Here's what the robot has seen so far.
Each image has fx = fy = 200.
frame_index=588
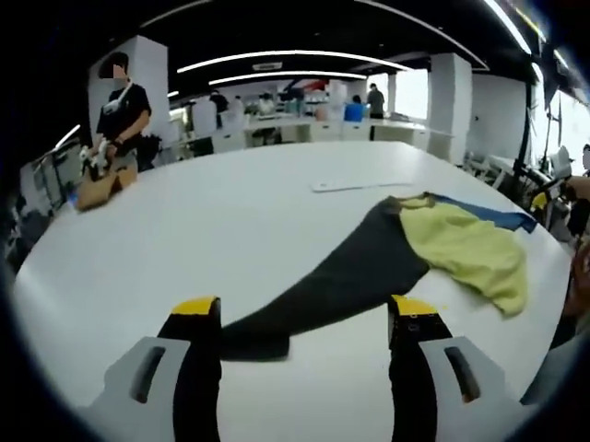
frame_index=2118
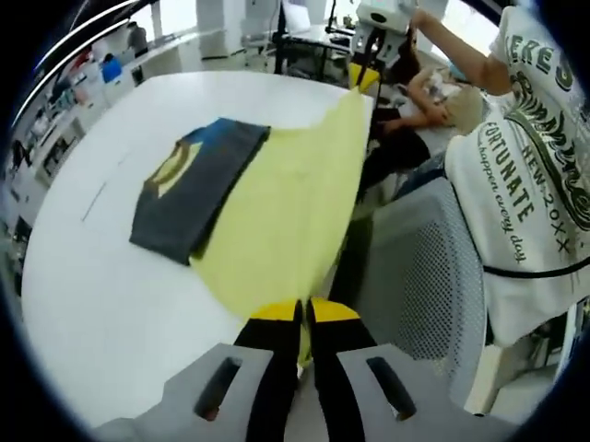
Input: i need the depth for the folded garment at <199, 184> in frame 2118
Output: 30.5 centimetres
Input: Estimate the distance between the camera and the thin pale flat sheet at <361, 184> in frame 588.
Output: 50.0 centimetres
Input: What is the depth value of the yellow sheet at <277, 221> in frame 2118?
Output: 28.1 centimetres
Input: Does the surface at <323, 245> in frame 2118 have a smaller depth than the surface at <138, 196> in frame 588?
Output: Yes
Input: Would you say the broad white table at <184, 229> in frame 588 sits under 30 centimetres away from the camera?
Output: No
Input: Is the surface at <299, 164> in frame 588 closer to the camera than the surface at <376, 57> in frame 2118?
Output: No
